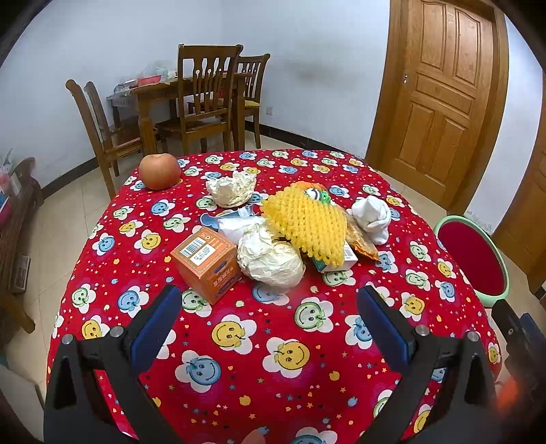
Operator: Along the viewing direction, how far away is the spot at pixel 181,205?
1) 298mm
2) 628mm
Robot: 1) 298mm
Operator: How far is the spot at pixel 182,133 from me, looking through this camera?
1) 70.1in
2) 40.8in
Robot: 2) 40.8in
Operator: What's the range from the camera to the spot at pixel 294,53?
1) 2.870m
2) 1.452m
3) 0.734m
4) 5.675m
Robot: 2) 1.452m
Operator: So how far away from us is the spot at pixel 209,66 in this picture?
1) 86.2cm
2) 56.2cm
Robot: 1) 86.2cm
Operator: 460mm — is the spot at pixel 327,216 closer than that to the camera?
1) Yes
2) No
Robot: 1) Yes
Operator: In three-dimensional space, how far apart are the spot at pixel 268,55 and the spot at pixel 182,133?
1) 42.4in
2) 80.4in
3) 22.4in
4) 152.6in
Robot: 1) 42.4in
